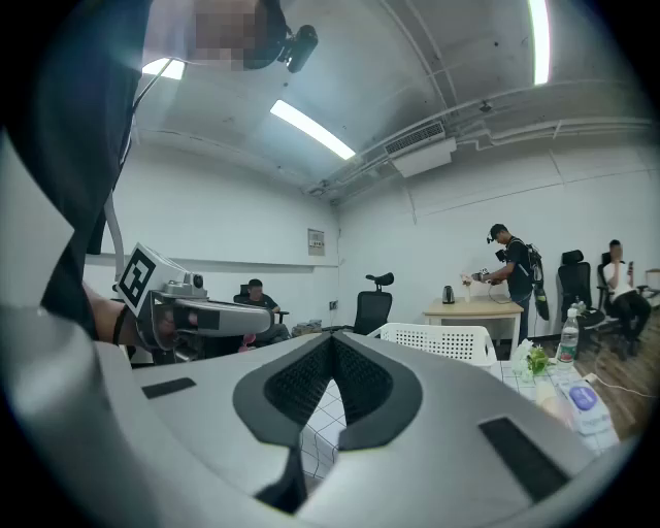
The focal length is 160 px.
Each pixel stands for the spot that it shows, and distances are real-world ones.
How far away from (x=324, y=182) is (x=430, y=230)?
6.788 feet

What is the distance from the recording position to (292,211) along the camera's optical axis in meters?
3.021

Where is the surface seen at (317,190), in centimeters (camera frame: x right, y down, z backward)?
(-34.6, -154.3, -328.3)

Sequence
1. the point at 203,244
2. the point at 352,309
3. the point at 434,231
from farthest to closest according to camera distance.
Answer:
the point at 352,309
the point at 434,231
the point at 203,244

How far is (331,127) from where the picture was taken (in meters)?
1.979

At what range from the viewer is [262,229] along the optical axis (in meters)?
2.541

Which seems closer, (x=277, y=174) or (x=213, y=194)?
(x=213, y=194)

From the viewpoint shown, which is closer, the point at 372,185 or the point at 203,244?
the point at 203,244

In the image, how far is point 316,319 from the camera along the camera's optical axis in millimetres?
3147

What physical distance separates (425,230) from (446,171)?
112.4 centimetres

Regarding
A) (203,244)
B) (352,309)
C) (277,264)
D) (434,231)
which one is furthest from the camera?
(352,309)

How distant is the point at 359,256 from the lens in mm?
3392

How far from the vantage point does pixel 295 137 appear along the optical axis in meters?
2.038

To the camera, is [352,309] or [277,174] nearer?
[277,174]

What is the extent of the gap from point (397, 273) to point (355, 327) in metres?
1.492

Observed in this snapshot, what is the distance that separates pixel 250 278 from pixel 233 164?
2036 mm

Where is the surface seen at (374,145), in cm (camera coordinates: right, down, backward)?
(61.0, -164.7, -192.1)

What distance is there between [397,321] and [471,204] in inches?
93.03

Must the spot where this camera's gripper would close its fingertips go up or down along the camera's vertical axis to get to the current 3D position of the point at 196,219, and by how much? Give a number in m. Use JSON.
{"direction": "up", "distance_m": 0.638}

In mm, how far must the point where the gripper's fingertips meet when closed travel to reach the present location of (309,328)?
2915

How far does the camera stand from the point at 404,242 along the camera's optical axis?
8.757ft

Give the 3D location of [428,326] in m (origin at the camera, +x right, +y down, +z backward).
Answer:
(0.346, 0.242, -0.486)

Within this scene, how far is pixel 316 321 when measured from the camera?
294.1cm

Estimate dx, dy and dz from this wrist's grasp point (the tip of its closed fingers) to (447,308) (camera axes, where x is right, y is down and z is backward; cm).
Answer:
(127.8, 49.6, -135.5)

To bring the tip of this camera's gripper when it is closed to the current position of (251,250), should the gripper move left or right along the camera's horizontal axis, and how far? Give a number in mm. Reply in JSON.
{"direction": "left", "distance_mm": 1320}

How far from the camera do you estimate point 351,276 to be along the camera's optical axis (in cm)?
350.8

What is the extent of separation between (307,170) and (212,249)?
2230 millimetres
